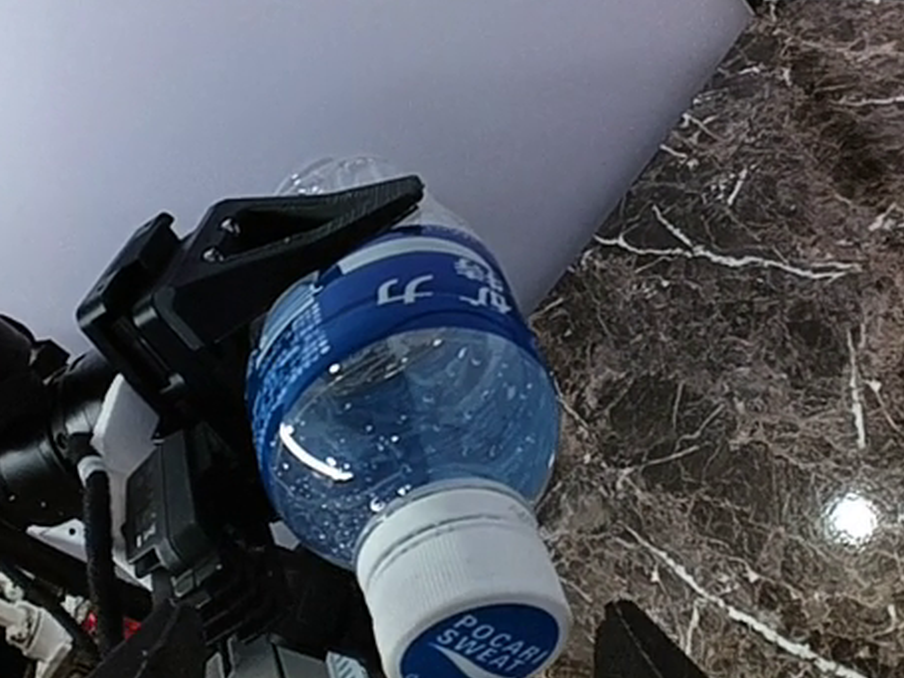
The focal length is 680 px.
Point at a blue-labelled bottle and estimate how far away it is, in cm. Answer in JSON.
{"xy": [404, 406], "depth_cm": 12.6}
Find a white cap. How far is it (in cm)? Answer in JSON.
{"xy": [457, 575], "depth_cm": 9.1}
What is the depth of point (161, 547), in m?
0.13
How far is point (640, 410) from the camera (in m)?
0.50
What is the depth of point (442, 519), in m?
0.10
